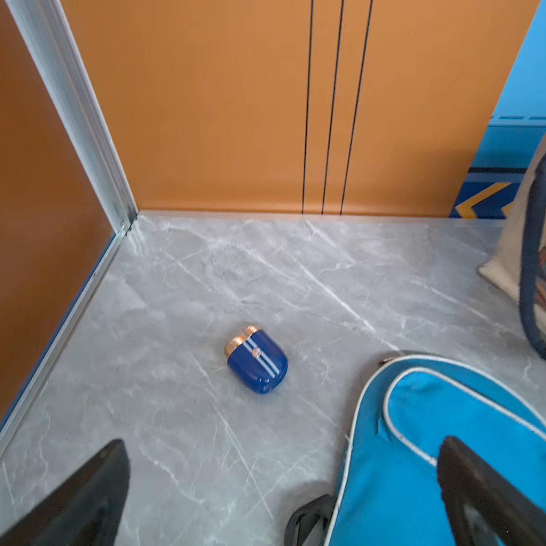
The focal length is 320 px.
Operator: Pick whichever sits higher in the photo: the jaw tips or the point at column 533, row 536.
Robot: In the photo, the jaw tips appear higher than the point at column 533, row 536.
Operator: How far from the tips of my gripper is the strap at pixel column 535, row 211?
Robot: Something like 0.321 m.
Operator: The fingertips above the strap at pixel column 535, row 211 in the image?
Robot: No.
